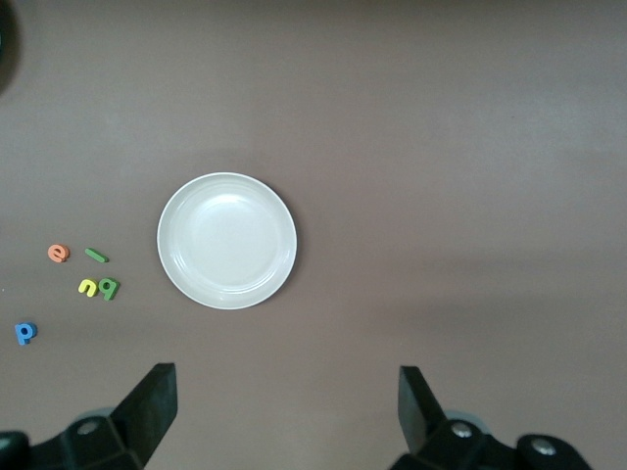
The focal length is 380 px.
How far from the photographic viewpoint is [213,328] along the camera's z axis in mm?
586

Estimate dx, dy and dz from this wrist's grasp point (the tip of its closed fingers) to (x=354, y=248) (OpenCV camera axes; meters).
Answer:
(0.068, -0.042, 0.404)

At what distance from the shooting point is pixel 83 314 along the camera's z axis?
1.909 feet

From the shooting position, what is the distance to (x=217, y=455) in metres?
0.617

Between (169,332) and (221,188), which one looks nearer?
(221,188)

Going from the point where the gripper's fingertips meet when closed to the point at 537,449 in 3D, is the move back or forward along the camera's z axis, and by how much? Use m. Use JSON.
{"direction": "back", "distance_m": 0.069}

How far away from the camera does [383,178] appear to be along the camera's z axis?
0.554 meters

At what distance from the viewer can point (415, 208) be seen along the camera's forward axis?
56.0 centimetres

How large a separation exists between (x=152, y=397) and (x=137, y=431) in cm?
1.2

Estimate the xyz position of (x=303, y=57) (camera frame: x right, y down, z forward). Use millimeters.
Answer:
(-18, -251, 528)

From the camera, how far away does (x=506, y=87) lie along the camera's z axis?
0.535 meters

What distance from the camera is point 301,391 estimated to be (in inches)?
23.64

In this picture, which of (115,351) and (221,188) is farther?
(115,351)

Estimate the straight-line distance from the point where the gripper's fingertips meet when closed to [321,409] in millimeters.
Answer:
492

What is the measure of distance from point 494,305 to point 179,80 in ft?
1.873

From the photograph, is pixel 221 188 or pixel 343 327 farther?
pixel 343 327

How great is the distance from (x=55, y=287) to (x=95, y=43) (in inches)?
14.30

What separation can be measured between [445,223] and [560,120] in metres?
0.220

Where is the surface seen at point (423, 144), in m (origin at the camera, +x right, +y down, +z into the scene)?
(0.156, -0.133, 0.546)

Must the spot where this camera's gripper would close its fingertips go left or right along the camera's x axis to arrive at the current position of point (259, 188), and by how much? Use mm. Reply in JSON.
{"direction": "left", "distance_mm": 69}

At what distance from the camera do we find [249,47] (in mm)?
526

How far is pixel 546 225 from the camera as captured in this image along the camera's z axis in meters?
0.564

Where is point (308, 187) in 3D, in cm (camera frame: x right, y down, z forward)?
(-1.1, -7.2, 55.5)

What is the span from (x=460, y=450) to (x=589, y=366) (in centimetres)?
65.3

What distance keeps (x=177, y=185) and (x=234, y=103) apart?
14.5cm
